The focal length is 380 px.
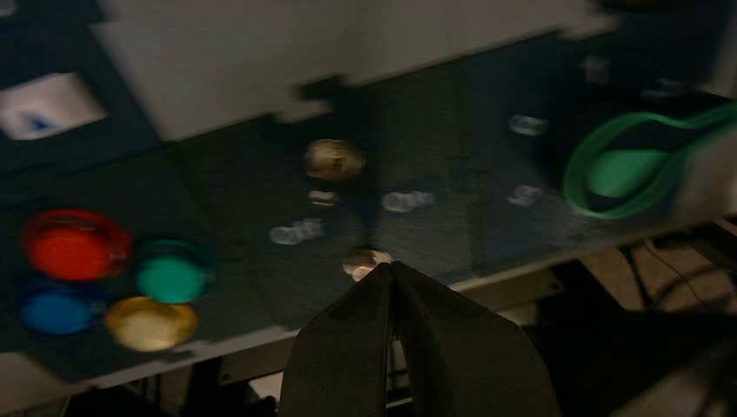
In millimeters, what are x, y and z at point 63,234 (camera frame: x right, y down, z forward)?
(-105, 9, 128)

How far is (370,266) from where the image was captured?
16.3cm

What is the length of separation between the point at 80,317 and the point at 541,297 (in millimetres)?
456

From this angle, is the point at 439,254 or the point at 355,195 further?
the point at 439,254

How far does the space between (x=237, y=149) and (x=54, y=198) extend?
0.065m

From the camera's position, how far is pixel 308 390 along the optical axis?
0.224 ft

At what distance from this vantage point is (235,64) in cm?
11.5

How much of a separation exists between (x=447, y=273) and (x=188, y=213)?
11.7 centimetres

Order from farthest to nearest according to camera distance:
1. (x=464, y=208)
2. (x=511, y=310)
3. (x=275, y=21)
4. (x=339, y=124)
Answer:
(x=511, y=310), (x=464, y=208), (x=339, y=124), (x=275, y=21)

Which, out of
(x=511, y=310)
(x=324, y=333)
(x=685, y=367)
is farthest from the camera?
(x=511, y=310)

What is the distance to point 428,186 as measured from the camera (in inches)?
5.97

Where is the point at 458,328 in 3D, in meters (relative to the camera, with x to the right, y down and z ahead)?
(0.021, 0.027, 0.086)

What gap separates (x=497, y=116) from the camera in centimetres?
14.0

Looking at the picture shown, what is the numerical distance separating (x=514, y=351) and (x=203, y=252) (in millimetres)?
122

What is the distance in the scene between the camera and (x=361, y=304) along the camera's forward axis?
0.099 m

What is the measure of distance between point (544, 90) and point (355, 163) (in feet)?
0.244

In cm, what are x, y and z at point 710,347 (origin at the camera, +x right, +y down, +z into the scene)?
(23.7, 9.5, 25.8)

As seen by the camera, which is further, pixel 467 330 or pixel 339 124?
pixel 339 124

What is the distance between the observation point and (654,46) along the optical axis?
0.135 metres

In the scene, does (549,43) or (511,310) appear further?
(511,310)

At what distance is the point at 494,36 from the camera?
12.4 centimetres

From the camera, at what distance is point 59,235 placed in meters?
0.128

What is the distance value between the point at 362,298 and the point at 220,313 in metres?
0.098
